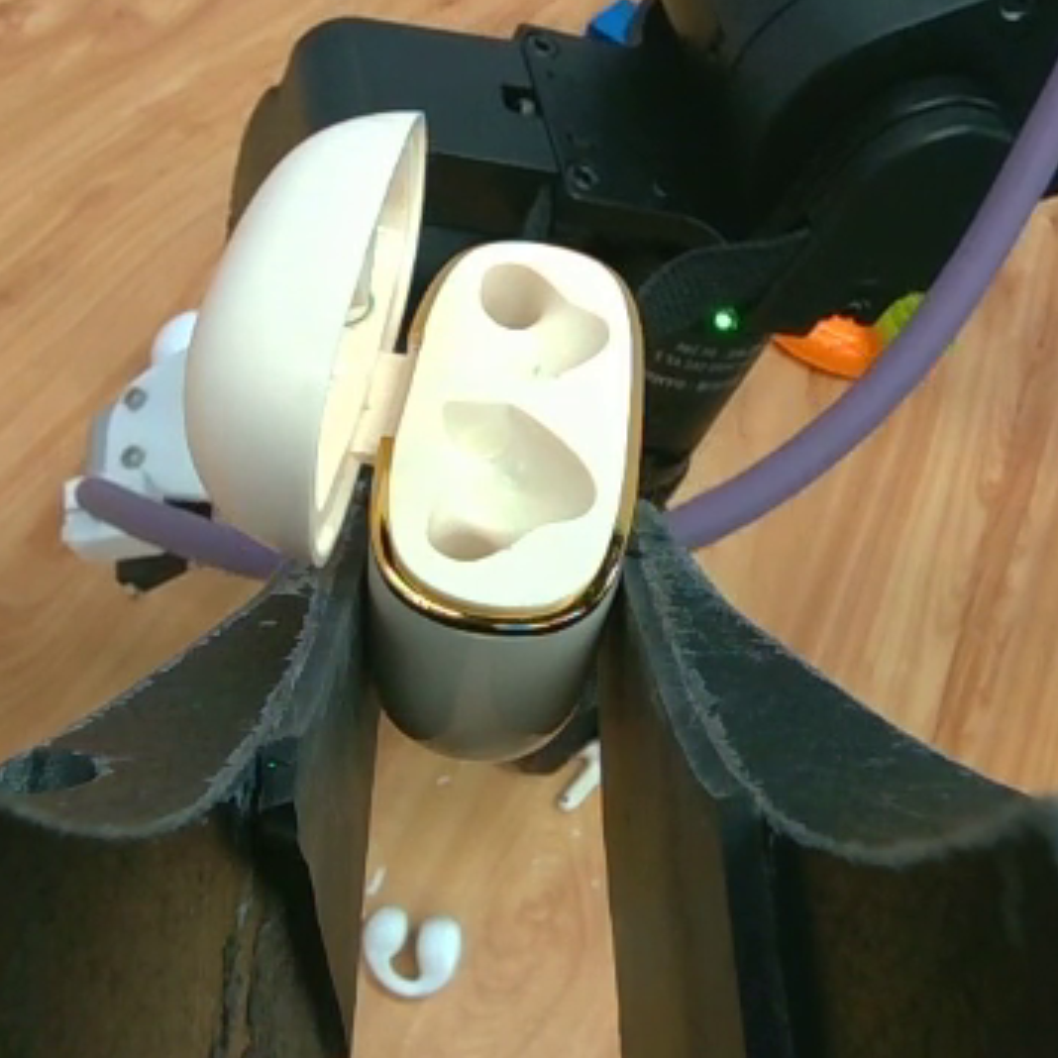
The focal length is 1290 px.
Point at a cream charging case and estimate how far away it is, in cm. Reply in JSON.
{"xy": [488, 417], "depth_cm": 11.8}
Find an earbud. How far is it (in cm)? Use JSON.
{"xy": [426, 979], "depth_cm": 36.0}
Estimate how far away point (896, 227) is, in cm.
21.9
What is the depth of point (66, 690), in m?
0.39
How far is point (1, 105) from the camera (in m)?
0.54
